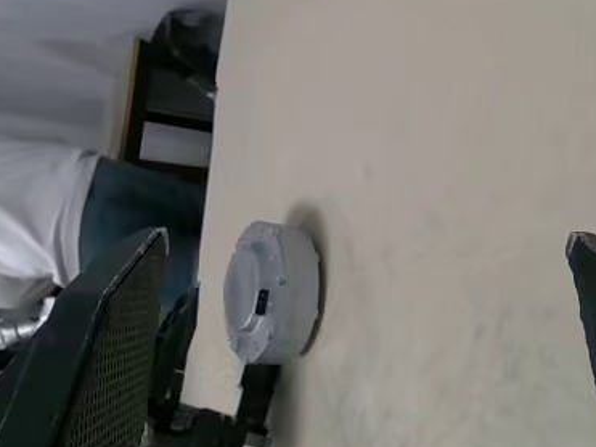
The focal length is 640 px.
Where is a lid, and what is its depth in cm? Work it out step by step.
Pixel: (272, 288)
Endpoints: (273, 224), (273, 364)
Size in pixels = 364 - 224 = 140 px
Actual size ≈ 8.3 cm
Depth = focal length · actual size / size in pixels = 640 · 8.3 / 140 = 37.9 cm
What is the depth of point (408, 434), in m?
0.265
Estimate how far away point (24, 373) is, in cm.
6.9
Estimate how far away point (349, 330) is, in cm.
33.0
